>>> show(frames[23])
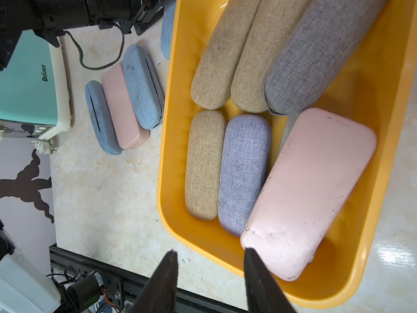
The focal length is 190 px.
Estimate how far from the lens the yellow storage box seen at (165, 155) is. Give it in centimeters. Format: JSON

{"value_cm": 28.1}

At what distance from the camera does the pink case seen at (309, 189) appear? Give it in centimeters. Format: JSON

{"value_cm": 18.7}

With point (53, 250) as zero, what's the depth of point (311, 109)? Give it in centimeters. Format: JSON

{"value_cm": -46.7}

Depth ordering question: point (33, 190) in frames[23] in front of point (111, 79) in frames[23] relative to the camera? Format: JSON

{"value": false}

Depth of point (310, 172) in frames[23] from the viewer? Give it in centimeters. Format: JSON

{"value_cm": 18.6}

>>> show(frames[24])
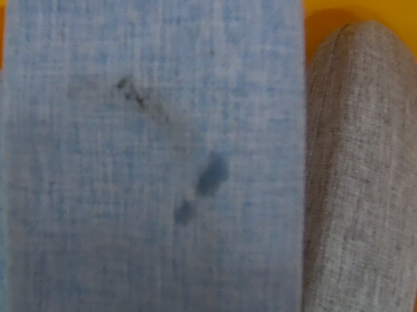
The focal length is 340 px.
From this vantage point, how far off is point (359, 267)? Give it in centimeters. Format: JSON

{"value_cm": 12.0}

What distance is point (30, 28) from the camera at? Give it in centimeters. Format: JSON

{"value_cm": 5.9}

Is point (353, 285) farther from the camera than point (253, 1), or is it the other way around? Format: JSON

{"value": "point (353, 285)"}

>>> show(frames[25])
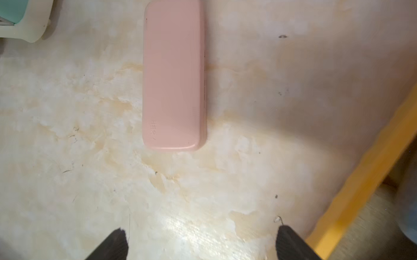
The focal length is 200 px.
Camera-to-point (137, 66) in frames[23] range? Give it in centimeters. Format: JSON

{"value_cm": 35.9}

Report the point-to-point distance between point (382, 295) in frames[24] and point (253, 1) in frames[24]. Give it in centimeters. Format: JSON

{"value_cm": 10.3}

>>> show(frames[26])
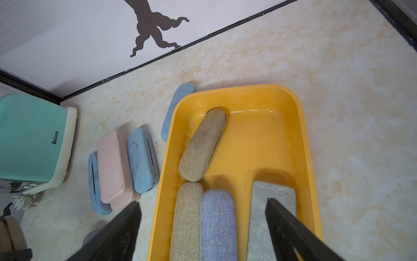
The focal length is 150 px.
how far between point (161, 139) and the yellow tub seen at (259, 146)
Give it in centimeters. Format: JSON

{"value_cm": 26.0}

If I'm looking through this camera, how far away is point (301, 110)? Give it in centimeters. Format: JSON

{"value_cm": 24.7}

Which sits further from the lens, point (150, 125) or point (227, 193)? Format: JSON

{"value": "point (150, 125)"}

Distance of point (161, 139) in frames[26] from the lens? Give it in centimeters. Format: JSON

{"value_cm": 41.6}

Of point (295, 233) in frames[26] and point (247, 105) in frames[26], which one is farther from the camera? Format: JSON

{"value": "point (247, 105) in frames[26]"}

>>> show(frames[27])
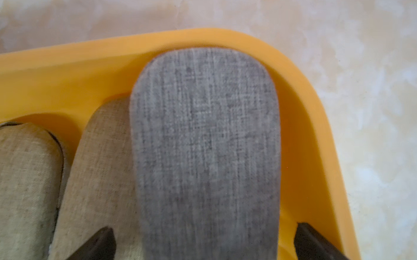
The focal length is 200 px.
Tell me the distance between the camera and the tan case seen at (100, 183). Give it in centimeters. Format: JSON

{"value_cm": 10.7}

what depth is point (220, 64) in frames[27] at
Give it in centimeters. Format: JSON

{"value_cm": 8.0}

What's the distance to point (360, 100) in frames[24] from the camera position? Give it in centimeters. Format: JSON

{"value_cm": 13.2}

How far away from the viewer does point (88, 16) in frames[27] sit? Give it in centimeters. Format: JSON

{"value_cm": 15.4}

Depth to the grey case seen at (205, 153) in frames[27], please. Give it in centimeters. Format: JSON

{"value_cm": 8.0}

